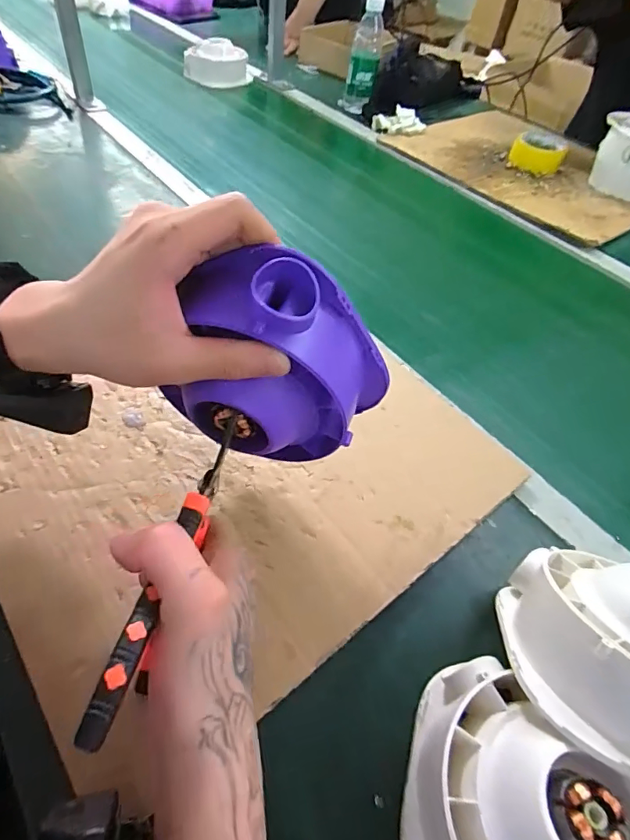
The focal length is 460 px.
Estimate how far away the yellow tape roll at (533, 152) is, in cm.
88.9
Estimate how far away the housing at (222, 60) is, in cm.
107.4
